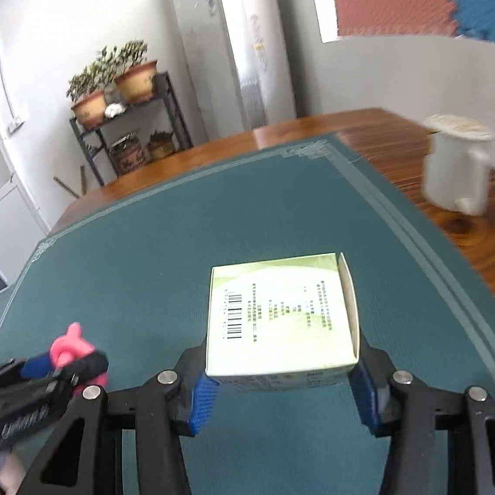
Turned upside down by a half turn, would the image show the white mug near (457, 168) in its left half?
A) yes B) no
A

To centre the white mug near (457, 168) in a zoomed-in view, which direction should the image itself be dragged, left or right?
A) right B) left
B

